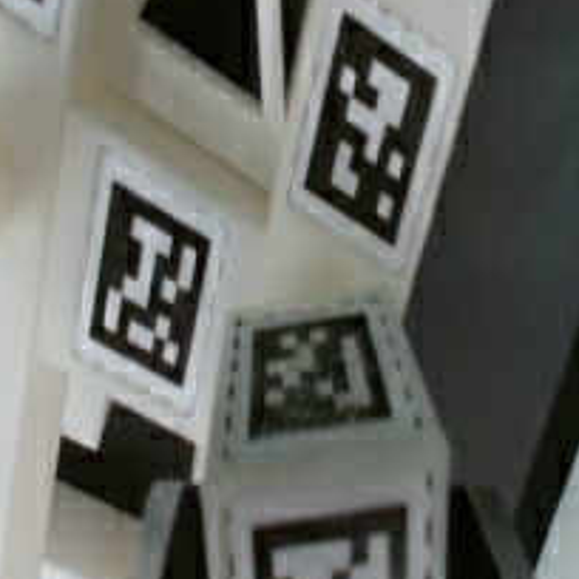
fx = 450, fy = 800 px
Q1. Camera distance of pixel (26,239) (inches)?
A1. 3.6 in.

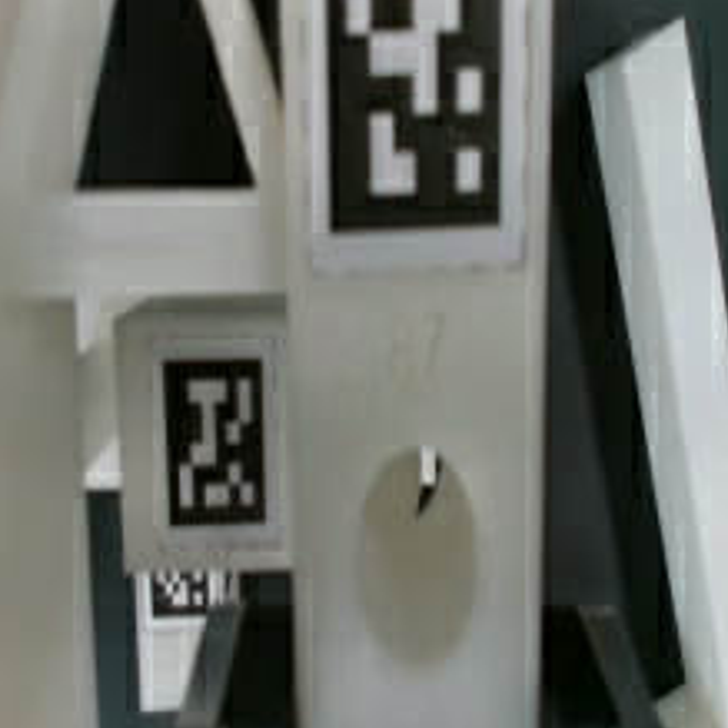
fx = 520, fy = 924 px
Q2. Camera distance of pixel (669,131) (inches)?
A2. 6.6 in.

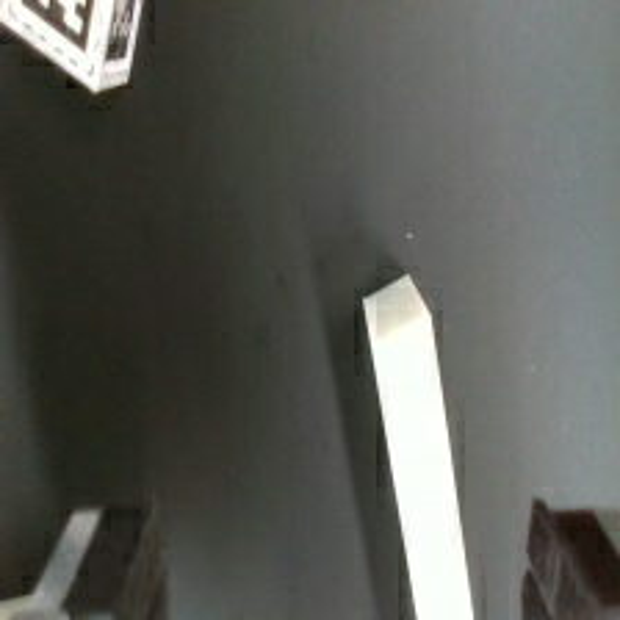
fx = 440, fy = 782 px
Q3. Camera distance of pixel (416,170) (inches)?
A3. 7.2 in.

